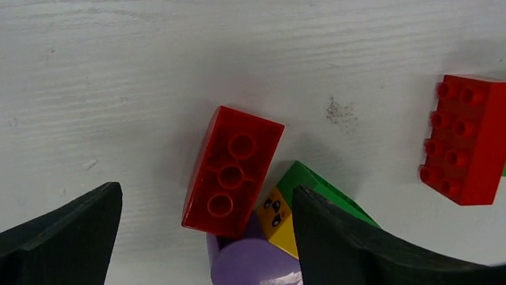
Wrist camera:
So is the red brick seen at (x=233, y=171) left of the fingers, or right of them? Answer in a sentence. -> Relative to the gripper, the red brick seen at (x=233, y=171) is on the right.
gripper pushed 2 inches where it points... still short of the red brick seen at (x=233, y=171)? Write 1 for yes and 0 for no. -> 0
